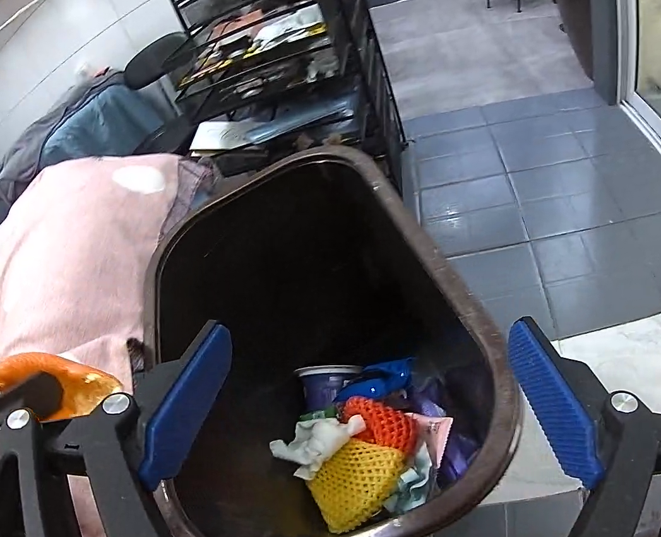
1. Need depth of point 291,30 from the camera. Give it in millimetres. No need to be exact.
I'd say 573 millimeters.
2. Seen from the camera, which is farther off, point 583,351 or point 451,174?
Point 451,174 is more distant.
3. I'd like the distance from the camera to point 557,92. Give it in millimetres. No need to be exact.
Approximately 1336 millimeters.
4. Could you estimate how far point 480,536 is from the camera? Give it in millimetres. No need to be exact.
I'd estimate 573 millimeters.
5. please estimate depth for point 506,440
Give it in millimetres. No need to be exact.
That's 141 millimeters.
